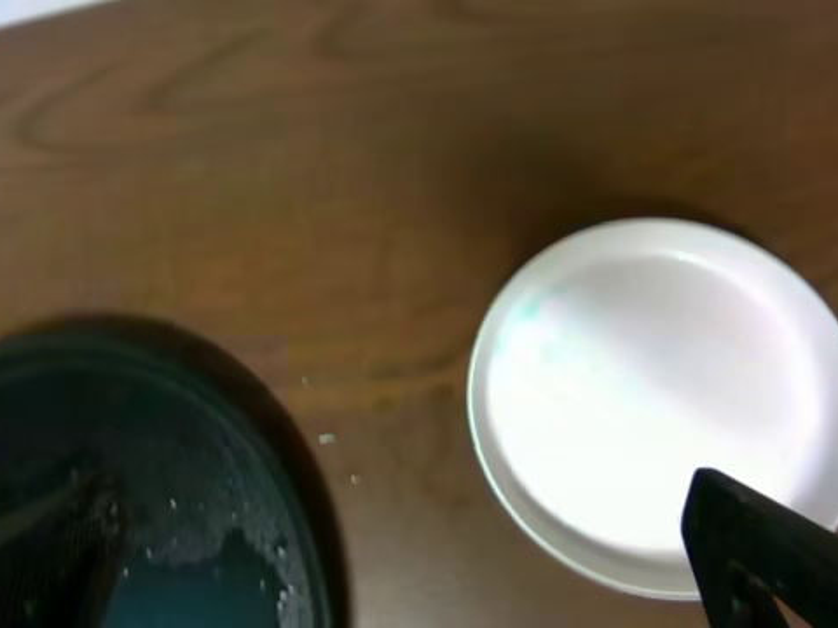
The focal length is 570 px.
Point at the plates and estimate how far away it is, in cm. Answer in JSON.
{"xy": [671, 393], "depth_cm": 30.6}
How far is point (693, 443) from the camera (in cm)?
29.8
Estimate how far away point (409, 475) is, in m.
0.32
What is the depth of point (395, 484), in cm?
32.2
